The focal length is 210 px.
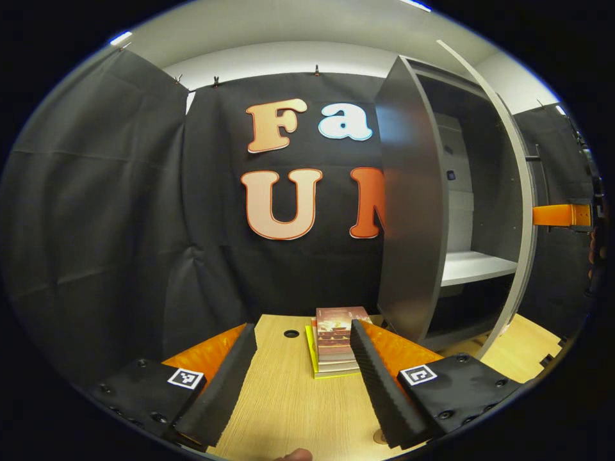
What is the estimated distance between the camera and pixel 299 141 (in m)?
0.838

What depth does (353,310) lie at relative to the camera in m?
0.662

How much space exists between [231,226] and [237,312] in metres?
0.491

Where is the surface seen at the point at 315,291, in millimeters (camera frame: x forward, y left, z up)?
(865, -37, -302)

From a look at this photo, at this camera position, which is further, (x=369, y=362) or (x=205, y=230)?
(x=205, y=230)

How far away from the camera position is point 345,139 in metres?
0.833

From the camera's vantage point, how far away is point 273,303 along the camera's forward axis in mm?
880

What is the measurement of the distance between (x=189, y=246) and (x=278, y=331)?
566 mm

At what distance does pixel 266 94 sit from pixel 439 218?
1.040 meters

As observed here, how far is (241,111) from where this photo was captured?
0.830m

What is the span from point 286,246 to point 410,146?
2.097ft

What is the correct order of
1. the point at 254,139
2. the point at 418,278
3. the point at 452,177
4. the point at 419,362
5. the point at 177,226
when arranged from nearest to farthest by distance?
the point at 419,362 < the point at 418,278 < the point at 452,177 < the point at 177,226 < the point at 254,139

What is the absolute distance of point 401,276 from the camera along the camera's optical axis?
0.513 metres

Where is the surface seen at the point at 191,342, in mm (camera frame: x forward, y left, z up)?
(701, 529, -593)

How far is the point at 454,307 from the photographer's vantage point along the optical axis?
0.532 metres

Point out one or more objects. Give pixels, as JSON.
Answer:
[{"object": "pale wall", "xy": [287, 61]}, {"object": "white ceiling", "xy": [274, 22]}, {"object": "light wood-grain table", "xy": [293, 403]}]

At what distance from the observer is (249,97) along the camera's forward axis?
832mm

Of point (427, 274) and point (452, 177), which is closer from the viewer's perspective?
point (427, 274)
